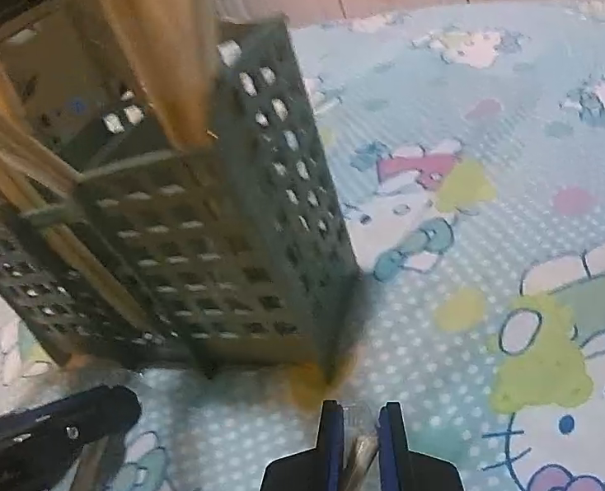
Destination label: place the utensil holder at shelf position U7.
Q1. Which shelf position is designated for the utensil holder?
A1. The designated shelf position is U7.

Q2. What's the depth to the surface at <457, 149>?
A2. approximately 28.9 cm

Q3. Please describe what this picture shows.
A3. A grey-green lattice holder containing wooden utensils stands on a light blue cloth printed with cartoon characters, with dark gripper jaws visible at the bottom edge.

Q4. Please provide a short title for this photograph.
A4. Utensil Holder on a Cartoon-Print Cloth

Q5. Less than 38 cm from the camera: is that where the grey-green lattice utensil holder at <200, 239> is? Answer yes or no.
A5. yes

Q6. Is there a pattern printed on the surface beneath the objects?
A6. Yes, the surface bears a printed pattern.

Q7. what is the distance from camera to the surface at <7, 25> minus the distance to the surface at <349, 137>
A7. approximately 56.8 cm

Q8. Figure out the depth difference between the surface at <321, 89> and the closer surface at <275, 435>
A8. approximately 24.7 cm

